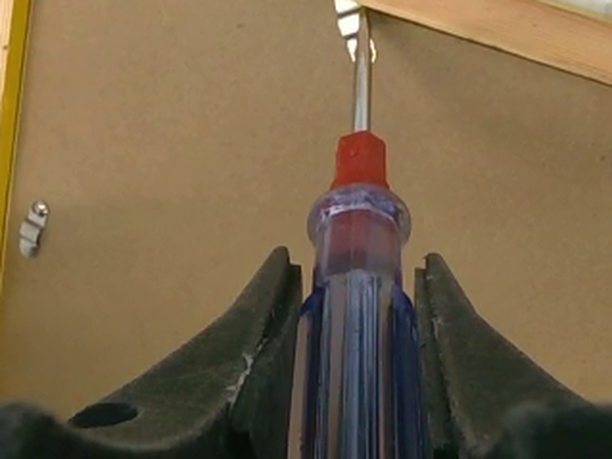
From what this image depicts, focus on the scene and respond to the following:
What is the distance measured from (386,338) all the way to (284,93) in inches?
5.03

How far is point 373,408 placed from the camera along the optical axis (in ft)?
0.364

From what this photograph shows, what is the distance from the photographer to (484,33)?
0.656ft

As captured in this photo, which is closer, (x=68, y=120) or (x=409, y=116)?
(x=409, y=116)

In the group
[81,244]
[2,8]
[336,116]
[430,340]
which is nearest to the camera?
[430,340]

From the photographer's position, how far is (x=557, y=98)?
20.0 centimetres

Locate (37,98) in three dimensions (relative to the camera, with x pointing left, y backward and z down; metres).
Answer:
(0.092, -0.269, -0.045)

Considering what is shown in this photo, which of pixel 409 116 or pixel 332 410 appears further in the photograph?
pixel 409 116

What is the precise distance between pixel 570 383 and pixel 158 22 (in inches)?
6.73

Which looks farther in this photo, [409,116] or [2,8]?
[2,8]

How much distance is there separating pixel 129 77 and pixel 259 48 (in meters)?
0.049

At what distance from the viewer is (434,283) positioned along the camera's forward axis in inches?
4.75

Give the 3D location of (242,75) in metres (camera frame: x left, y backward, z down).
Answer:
(0.019, -0.236, -0.048)

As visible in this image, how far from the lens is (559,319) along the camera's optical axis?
22.0 centimetres

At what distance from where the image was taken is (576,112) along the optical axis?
0.652ft

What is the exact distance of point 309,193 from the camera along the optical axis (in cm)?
23.9

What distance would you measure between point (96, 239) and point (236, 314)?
179 millimetres

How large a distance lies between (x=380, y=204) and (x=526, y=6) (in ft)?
0.286

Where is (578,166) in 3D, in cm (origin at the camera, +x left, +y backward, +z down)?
(-7.7, -20.4, -1.8)

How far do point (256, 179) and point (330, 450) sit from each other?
146 millimetres

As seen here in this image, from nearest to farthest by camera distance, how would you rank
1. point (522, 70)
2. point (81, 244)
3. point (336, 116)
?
1. point (522, 70)
2. point (336, 116)
3. point (81, 244)

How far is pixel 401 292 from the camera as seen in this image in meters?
0.131

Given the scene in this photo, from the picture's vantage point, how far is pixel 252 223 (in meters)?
0.250
